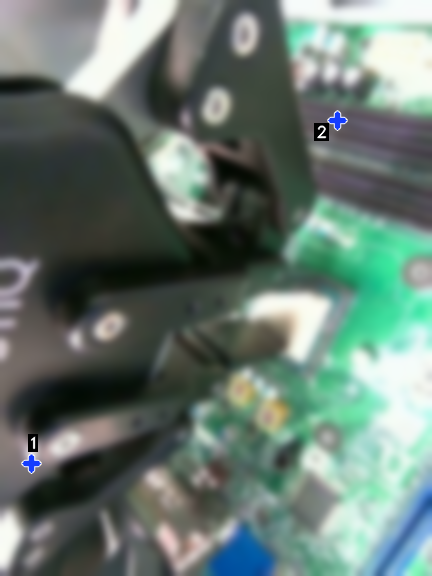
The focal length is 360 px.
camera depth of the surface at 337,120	5.6 inches
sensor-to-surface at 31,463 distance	3.1 inches
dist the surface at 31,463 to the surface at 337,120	6.0 inches
